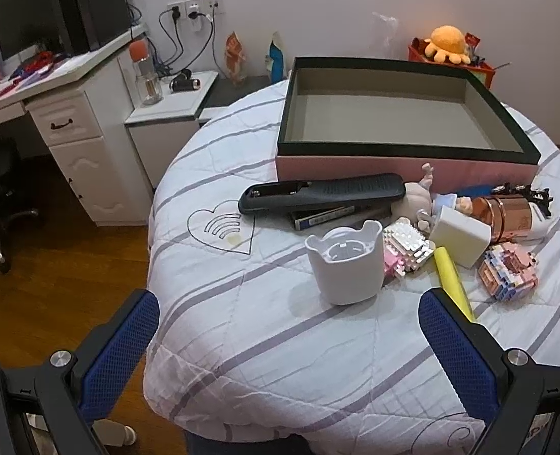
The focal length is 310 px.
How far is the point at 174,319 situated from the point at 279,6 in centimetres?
122.7

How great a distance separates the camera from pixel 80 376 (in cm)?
6.2

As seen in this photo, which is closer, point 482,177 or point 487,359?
point 487,359

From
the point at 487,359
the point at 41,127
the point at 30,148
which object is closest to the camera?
the point at 487,359

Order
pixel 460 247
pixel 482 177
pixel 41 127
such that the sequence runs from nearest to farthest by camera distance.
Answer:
pixel 460 247 < pixel 482 177 < pixel 41 127

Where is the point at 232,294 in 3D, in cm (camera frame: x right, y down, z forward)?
(-3.7, 5.2, 23.5)

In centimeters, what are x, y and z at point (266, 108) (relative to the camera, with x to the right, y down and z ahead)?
(-2.0, -16.8, 42.2)

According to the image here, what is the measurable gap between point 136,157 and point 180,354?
3.709 ft

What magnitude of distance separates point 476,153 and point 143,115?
3.654 ft

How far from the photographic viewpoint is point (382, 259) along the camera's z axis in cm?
20.8

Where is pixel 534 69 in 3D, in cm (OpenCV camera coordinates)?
(127.7, -75.3, 102.0)

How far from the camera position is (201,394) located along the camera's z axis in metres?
0.210

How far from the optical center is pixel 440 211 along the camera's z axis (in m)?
0.231

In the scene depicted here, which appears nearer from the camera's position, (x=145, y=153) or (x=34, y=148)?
(x=145, y=153)

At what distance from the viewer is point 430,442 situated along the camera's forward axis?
153 millimetres

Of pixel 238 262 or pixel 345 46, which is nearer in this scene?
pixel 238 262

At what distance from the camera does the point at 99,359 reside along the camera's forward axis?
0.071 meters

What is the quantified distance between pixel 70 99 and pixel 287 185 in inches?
36.66

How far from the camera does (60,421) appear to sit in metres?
0.046

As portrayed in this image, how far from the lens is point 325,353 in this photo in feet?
0.653

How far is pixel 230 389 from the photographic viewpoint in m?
0.198

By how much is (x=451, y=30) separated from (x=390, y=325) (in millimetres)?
1181

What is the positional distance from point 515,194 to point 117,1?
1.381m
